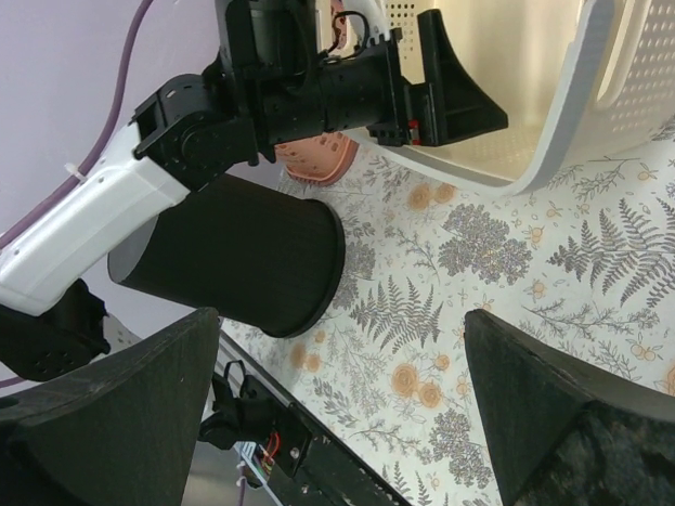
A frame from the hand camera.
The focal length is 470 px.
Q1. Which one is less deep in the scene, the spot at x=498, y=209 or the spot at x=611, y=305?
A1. The spot at x=611, y=305, by the look of it.

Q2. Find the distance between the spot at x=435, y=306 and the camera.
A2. I'd say 56.0 cm.

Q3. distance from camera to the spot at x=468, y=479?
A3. Its depth is about 46.8 cm.

